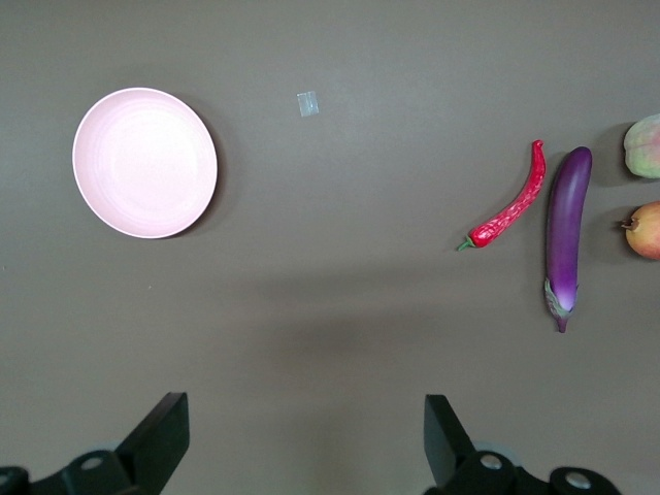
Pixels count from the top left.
the pink plate near (144, 162) distance from viewpoint (centimeters):
55.2
the round red fruit near (644, 230) z distance from camera (centimeters):
49.9
Euclidean distance the purple eggplant near (567, 232) to the round red fruit near (644, 230) (centimeters):
9.1
sensor-to-purple eggplant near (567, 232) distance (centimeters):
51.0
depth at the red chili pepper near (515, 210) (centimeters):
52.3
